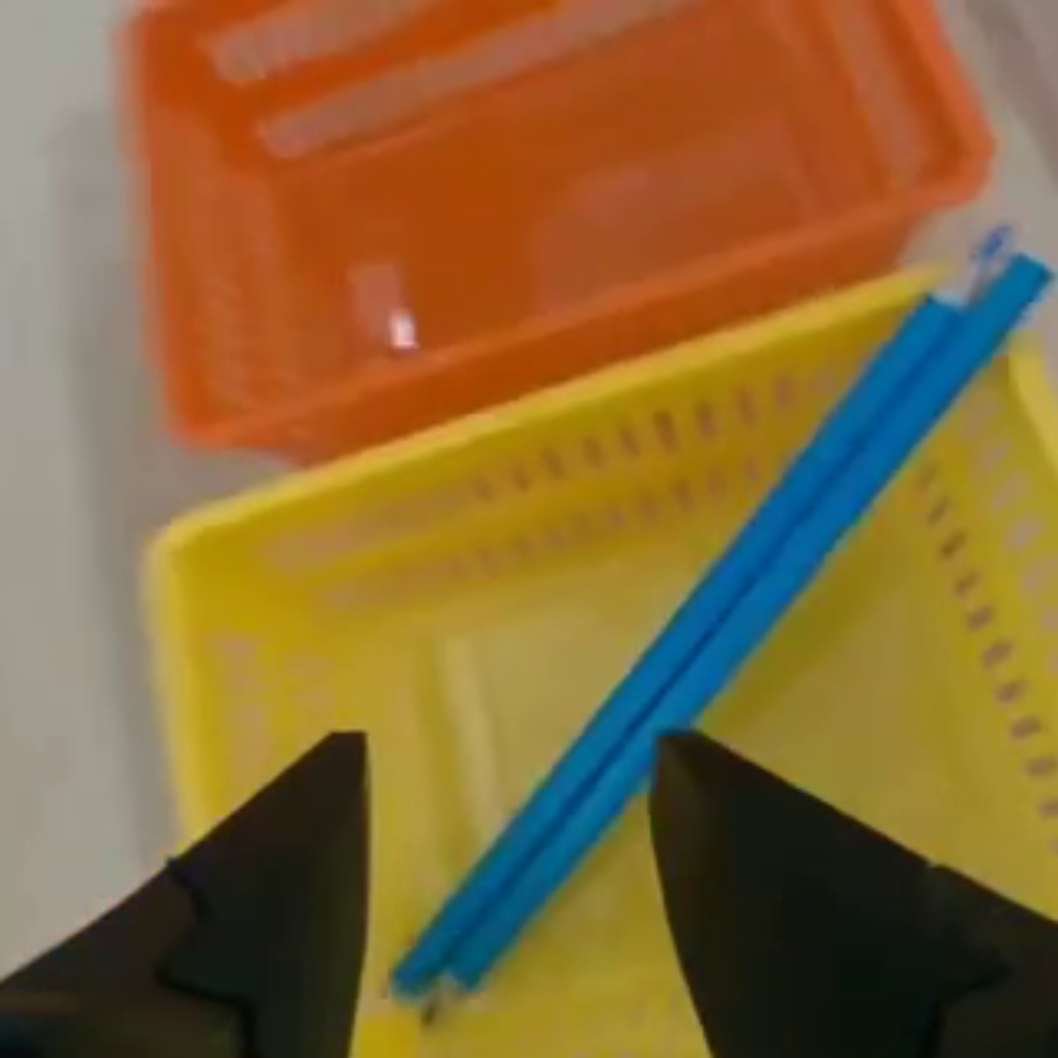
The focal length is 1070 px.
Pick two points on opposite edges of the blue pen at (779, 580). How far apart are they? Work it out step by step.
Real size ≈ 16.4 cm
Opposite edges: (450, 986), (1037, 264)
Size in the image = √((1037 - 450)² + (986 - 264)²) = 931 px
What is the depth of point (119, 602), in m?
0.27
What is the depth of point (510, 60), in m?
0.26
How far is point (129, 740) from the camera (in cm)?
25.7
